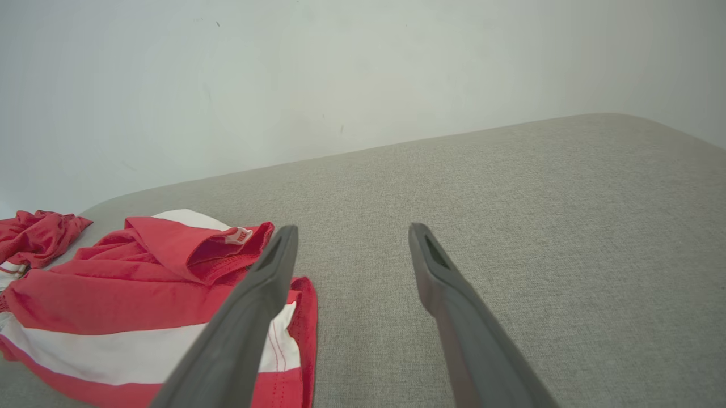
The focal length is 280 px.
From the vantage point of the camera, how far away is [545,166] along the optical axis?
0.953 feet

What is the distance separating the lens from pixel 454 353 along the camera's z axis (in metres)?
0.069

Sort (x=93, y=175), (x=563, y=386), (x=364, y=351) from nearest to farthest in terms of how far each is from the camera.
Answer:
(x=563, y=386) < (x=364, y=351) < (x=93, y=175)

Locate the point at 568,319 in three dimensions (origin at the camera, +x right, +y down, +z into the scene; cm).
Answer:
(12.4, 5.7, 16.4)

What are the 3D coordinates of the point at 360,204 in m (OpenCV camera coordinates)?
(-0.004, -0.023, 0.297)

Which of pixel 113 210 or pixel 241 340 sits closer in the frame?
pixel 241 340

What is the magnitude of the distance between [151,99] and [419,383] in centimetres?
79.0

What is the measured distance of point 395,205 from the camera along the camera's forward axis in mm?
282

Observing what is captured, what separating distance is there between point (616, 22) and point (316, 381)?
2.361ft

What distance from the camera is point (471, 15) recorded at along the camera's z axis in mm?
481

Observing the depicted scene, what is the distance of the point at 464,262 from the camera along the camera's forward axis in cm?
21.1

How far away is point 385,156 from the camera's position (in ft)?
1.329

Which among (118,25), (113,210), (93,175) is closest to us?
(113,210)

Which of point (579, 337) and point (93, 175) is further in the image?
point (93, 175)

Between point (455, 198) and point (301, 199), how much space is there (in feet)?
0.581

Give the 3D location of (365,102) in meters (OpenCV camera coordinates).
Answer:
(0.004, -0.260, 0.580)

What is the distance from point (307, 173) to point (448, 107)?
0.347m

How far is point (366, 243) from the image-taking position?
0.249 metres

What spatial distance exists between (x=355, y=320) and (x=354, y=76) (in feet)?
1.687

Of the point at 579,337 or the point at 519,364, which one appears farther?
the point at 579,337

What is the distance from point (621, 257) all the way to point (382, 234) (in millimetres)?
176

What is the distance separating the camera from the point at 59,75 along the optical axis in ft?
1.980

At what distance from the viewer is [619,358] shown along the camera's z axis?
0.143 meters
